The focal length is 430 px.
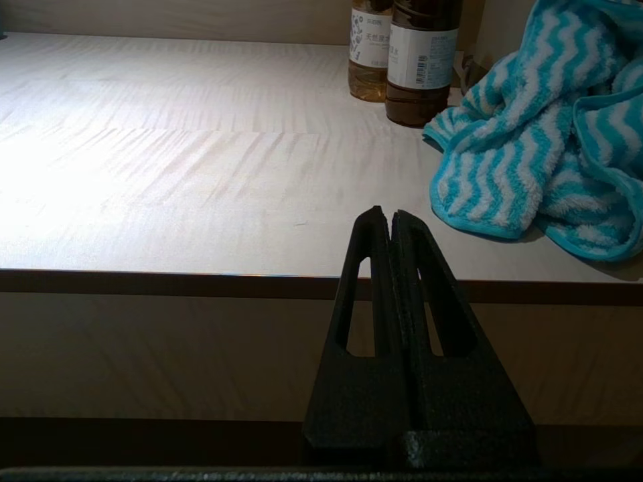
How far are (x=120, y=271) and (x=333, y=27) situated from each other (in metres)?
0.55

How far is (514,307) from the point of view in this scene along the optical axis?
0.890 feet

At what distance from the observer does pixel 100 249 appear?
0.958ft

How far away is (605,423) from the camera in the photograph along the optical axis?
0.35 meters

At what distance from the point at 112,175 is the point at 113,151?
4.4cm

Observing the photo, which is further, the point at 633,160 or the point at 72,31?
the point at 72,31

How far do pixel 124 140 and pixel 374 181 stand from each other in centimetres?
24.1

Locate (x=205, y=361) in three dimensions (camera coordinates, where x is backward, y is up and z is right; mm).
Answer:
(-320, -87, -83)

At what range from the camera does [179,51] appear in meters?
0.65

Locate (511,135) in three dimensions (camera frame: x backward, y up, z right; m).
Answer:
(-0.316, 0.080, 0.144)

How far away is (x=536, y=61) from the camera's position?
0.30 meters

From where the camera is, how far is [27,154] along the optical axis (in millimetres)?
397

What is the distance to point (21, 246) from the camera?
0.969 ft

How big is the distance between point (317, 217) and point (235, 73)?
34.6 cm

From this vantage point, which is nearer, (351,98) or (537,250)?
(537,250)

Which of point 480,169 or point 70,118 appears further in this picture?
point 70,118

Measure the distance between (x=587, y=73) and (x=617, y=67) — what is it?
3.6 cm

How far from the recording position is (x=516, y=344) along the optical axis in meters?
0.29

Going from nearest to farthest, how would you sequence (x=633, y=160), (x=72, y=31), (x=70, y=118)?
1. (x=633, y=160)
2. (x=70, y=118)
3. (x=72, y=31)

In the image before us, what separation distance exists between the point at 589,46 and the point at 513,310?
19.8 centimetres

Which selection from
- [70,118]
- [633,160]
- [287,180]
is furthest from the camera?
[70,118]

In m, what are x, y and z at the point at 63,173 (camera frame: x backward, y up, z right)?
(-0.371, 0.056, -0.210)

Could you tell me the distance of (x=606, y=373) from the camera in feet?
1.01
